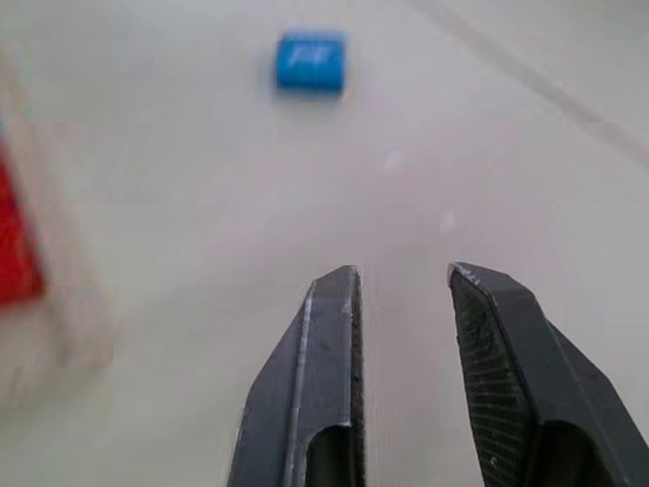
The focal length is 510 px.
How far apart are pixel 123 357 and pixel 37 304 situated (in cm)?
3.2

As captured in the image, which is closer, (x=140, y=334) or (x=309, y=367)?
(x=309, y=367)

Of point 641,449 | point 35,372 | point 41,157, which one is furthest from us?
point 41,157

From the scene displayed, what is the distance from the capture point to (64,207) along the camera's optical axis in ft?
0.581

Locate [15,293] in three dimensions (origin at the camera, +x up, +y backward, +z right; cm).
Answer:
(-1.5, -15.3, -9.2)

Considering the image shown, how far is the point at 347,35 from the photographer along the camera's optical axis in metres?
0.243

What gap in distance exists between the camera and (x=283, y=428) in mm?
61

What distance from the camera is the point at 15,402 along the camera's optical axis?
0.139 meters

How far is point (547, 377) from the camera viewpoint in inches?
2.45

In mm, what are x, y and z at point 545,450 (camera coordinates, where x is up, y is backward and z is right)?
(-26, -60, 27)

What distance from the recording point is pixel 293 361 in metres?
0.069

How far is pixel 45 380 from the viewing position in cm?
14.3

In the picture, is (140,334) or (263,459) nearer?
(263,459)

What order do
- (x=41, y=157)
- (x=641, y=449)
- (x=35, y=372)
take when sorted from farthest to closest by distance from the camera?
(x=41, y=157) → (x=35, y=372) → (x=641, y=449)

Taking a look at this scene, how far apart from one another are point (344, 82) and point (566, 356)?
182 mm

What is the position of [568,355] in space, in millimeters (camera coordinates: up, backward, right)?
(-15, -65, 33)

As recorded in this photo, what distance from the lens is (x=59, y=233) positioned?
0.559ft

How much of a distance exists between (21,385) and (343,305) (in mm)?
113

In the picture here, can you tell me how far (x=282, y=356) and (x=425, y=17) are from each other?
9.37 inches

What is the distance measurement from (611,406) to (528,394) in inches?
0.40

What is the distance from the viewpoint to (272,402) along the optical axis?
64mm

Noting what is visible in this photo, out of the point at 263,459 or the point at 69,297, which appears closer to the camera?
the point at 263,459
